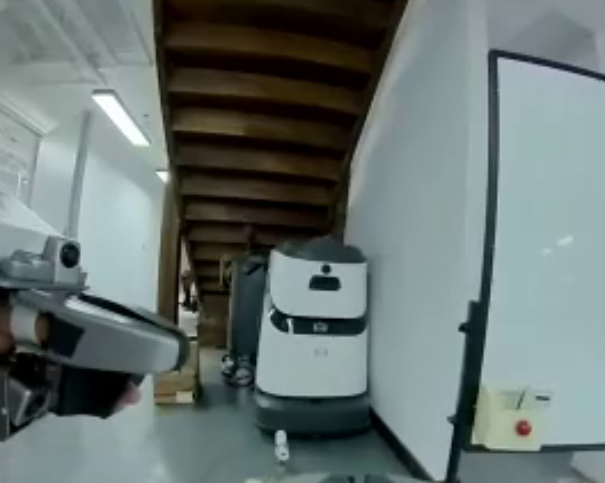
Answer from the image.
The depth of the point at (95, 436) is 5 ft.
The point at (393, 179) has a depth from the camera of 6 ft.
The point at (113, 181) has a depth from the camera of 13 ft.
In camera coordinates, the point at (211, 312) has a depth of 12 ft.
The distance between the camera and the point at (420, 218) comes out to 5 ft.
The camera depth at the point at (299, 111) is 7 ft.
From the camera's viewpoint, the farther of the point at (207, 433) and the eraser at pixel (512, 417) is the point at (207, 433).
